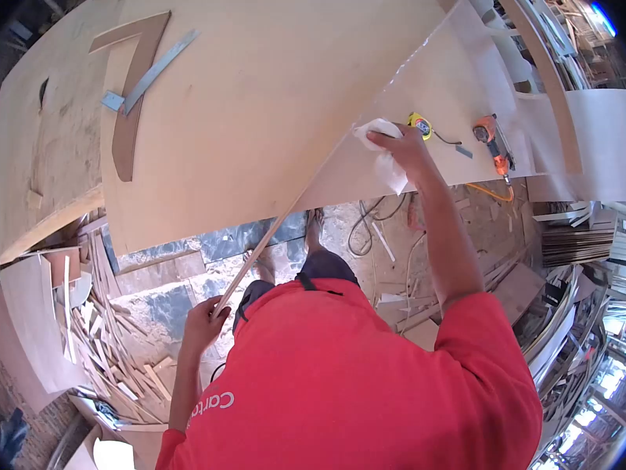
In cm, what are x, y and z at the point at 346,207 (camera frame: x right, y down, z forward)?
(20.4, -17.1, 147.3)

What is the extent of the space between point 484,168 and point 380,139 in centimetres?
49.0

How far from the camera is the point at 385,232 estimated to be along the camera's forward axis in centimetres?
154.8

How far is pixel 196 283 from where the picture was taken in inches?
52.07

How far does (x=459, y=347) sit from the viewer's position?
0.219 metres

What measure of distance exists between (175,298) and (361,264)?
3.982ft

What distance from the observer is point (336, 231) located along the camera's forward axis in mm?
1468

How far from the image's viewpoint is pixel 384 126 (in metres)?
0.394

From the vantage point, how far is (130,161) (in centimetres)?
42.4

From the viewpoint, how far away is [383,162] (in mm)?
416

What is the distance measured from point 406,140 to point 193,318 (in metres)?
0.545

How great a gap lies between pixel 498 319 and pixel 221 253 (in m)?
1.352

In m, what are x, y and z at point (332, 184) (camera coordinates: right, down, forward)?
(0.043, -0.109, 0.517)

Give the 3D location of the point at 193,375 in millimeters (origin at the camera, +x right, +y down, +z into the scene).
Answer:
(-233, 272, 368)

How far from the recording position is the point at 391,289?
1.593m

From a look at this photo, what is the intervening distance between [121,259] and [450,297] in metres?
1.736

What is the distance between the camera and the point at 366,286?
1.557m

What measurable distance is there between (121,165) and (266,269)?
3.427ft
